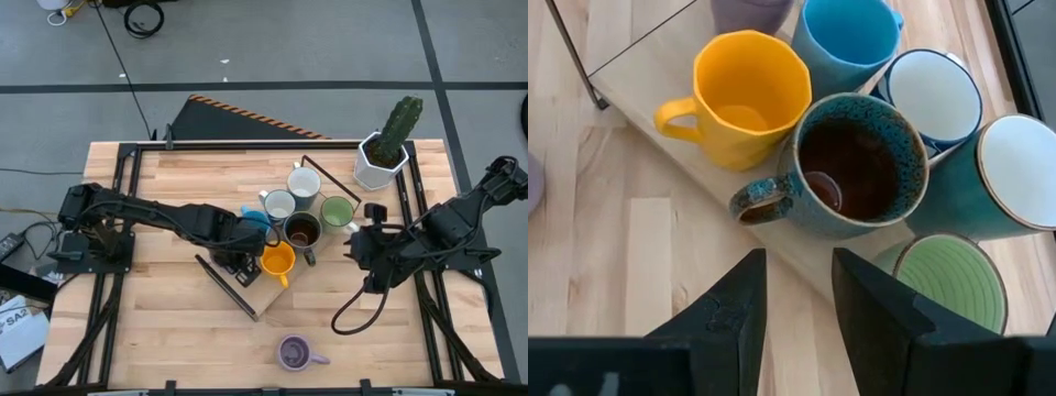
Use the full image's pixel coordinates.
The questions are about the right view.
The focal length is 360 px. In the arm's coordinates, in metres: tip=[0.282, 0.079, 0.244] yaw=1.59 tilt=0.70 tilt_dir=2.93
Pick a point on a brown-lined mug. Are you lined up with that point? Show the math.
Brown-lined mug: at (862, 165)
Where the gripper would land, going straight down: (729, 298)
Gap right in the picture ≈ 0.102 m
Gap up in the picture ≈ 0.109 m
Picture right, in the arm's axes = (cos(yaw), sin(yaw)) = (cos(1.59), sin(1.59)) = (-0.019, 1.000)
Picture up, in the arm's axes = (-sin(yaw), cos(yaw)) = (-1.000, -0.019)
Move = gap right · picture right + gap up · picture up = 0.102 · (-0.019, 1.000) + 0.109 · (-1.000, -0.019) = (-0.111, 0.100) m
Goal = tip + move = (0.282, 0.079) + (-0.111, 0.100) = (0.171, 0.179) m
Distance to move = √((-0.111)² + 0.100²) = 0.149 m
Lined up (within 0.02 m)? 0.149 ≥ 0.02, so no
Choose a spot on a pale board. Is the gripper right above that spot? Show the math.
Pale board: at (640, 82)
Where the gripper would land, going straight down: (729, 298)
Gap right in the picture ≈ -0.100 m
Gap up in the picture ≈ 0.202 m
Picture right, in the arm's axes = (cos(yaw), sin(yaw)) = (cos(1.59), sin(1.59)) = (-0.019, 1.000)
Picture up, in the arm's axes = (-sin(yaw), cos(yaw)) = (-1.000, -0.019)
Move = gap right · picture right + gap up · picture up = -0.100 · (-0.019, 1.000) + 0.202 · (-1.000, -0.019) = (-0.200, -0.104) m
Goal = tip + move = (0.282, 0.079) + (-0.200, -0.104) = (0.082, -0.025) m
Distance to move = √((-0.200)² + (-0.104)²) = 0.225 m
Lined up (within 0.02 m)? 0.225 ≥ 0.02, so no
